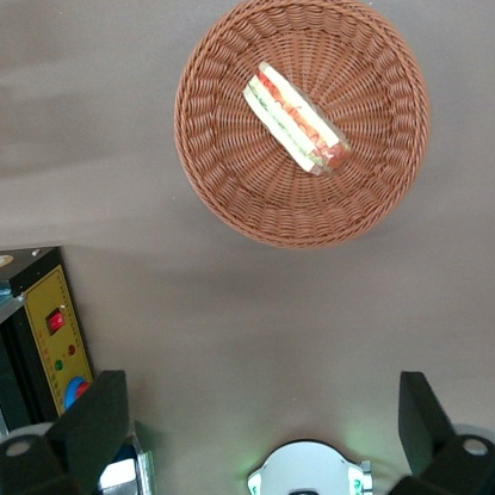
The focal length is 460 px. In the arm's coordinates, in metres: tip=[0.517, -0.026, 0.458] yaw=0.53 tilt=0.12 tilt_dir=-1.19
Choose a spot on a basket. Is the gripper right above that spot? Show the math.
Basket: pixel (216, 166)
Going straight down, the gripper lands at: (295, 173)
Offset right in the image ≈ -0.100 m
Offset up in the image ≈ 0.012 m
Image right, in the arm's axes = (cos(yaw), sin(yaw)) = (cos(0.53), sin(0.53)) = (0.863, 0.506)
Image up, in the arm's axes = (-sin(yaw), cos(yaw)) = (-0.506, 0.863)
Move = offset right × image right + offset up × image up = -0.100 × (0.863, 0.506) + 0.012 × (-0.506, 0.863) = (-0.092, -0.040) m
Target = tip + move = (0.517, -0.026) + (-0.092, -0.040) = (0.425, -0.066) m
Distance to move = √((-0.092)² + (-0.040)²) = 0.100 m
Lined up (within 0.02 m)? 0.100 ≥ 0.02, so no
